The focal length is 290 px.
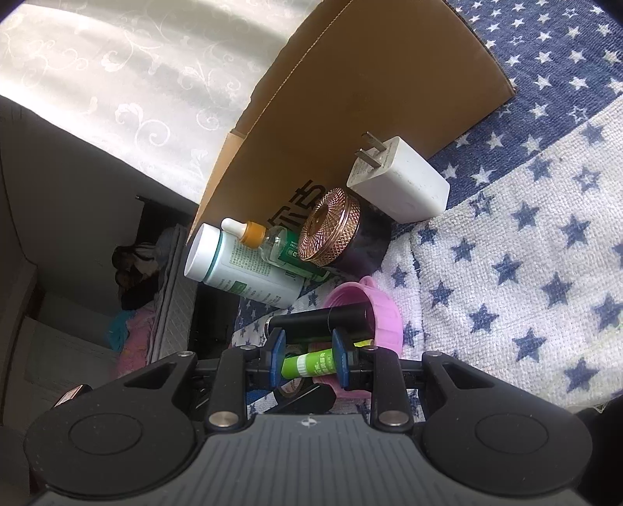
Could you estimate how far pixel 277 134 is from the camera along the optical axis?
167mm

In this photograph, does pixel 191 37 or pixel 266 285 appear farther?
pixel 191 37

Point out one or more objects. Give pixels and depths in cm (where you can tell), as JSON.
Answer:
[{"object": "glue stick", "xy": [307, 364]}, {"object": "tube", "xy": [323, 320], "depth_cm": 16.2}]

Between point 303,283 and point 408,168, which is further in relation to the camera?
point 303,283

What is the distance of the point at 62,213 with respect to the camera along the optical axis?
79.21 inches

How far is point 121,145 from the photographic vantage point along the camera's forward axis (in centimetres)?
41.5

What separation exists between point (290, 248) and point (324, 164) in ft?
0.228

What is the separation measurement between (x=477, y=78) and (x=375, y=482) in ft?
0.612

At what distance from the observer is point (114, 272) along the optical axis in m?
2.729

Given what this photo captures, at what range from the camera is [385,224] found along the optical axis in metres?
0.190

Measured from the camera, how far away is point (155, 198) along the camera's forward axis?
2060mm

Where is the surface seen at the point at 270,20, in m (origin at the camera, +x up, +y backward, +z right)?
(0.791, -0.683, -0.125)

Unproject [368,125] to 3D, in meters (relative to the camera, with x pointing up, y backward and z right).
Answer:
(0.085, -0.160, 0.036)

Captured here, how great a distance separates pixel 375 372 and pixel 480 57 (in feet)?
0.546

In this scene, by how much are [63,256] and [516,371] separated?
3730 millimetres

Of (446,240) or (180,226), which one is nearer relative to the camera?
(446,240)

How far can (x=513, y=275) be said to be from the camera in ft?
0.349

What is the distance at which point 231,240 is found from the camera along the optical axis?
0.240 m
